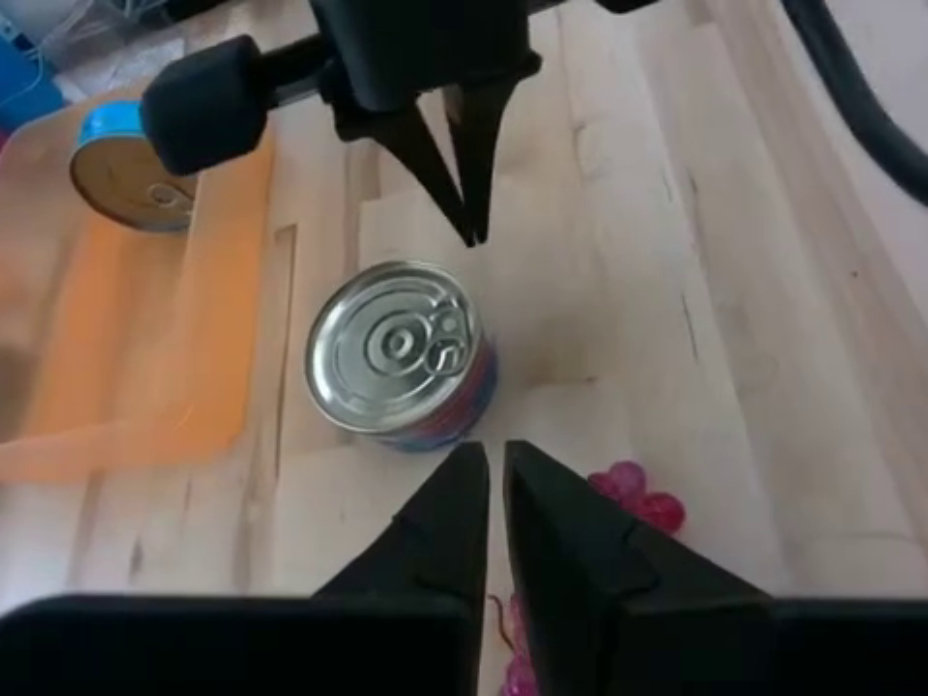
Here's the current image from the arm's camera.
Not the length, the width: how wide is the small can at 401,358 (millimetres)? Tell me briefly.
Just about 90 mm.

Depth to the small can at 401,358, please. Use millimetres. Tell me briefly.
It's 278 mm away.

